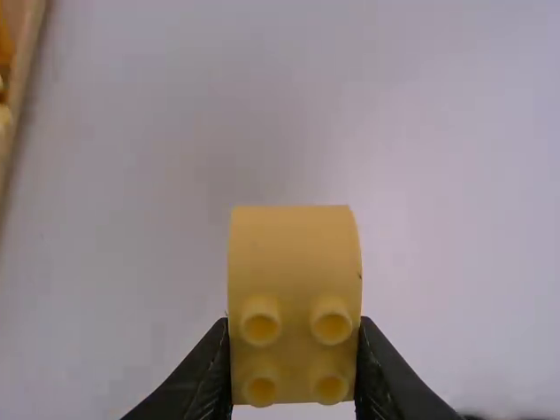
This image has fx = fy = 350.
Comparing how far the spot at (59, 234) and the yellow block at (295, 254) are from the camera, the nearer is the yellow block at (295, 254).
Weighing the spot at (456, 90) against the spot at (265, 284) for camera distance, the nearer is the spot at (265, 284).
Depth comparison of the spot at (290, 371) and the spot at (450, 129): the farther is the spot at (450, 129).
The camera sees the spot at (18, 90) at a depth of 6.6 inches.
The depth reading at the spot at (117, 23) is 6.8 inches.
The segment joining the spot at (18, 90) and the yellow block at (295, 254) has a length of 6.7 inches.
